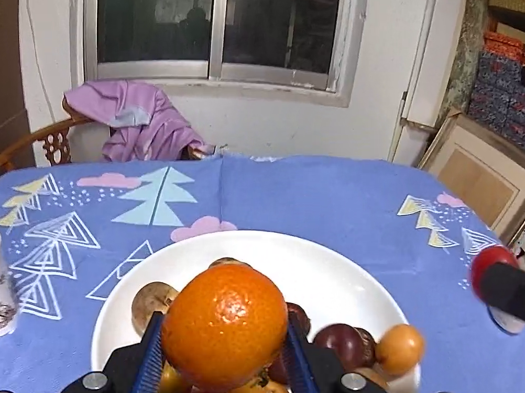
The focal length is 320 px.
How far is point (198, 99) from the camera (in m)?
1.21
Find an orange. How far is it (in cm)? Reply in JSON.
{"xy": [223, 329], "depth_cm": 9.2}
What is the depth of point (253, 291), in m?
0.10
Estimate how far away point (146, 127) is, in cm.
91.9
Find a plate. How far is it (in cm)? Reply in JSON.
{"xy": [316, 277], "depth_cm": 30.8}
